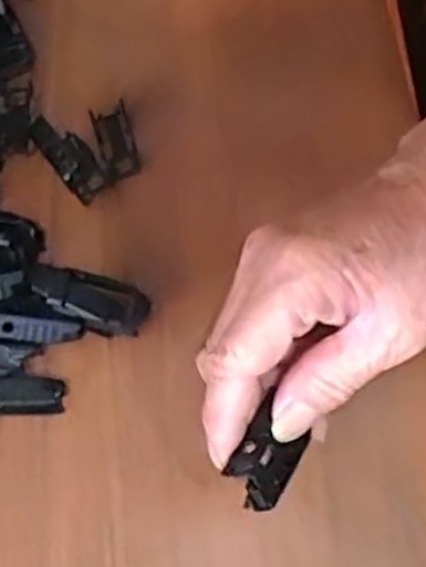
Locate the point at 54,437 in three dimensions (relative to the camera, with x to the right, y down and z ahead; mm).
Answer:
(-72, 70, 346)

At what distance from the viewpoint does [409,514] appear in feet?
1.049

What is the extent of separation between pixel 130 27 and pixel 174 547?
299mm

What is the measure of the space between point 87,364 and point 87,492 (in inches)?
2.44

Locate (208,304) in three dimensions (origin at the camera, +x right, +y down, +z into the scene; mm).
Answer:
(-3, 10, 374)

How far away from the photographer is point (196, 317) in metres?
0.372

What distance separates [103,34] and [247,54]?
91 mm

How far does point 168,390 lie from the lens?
1.181 ft

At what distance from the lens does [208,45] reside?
1.593ft

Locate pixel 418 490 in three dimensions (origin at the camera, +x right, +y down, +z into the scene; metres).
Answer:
(0.079, 0.082, 0.324)

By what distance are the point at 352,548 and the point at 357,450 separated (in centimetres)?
3.8

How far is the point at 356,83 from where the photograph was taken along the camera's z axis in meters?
0.493

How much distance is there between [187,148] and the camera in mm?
421

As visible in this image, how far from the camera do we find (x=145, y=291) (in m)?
0.373

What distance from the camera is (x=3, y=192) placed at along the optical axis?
1.328 feet

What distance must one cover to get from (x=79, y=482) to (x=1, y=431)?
47 mm

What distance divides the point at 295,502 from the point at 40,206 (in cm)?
19.2

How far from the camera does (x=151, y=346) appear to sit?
1.205ft
